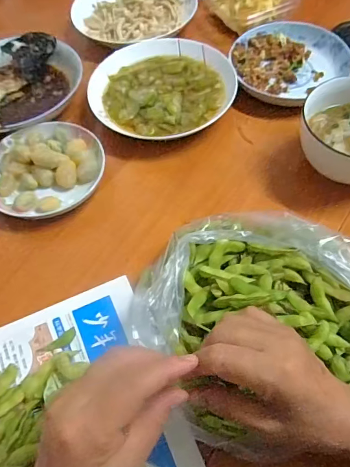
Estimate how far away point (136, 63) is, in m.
0.541
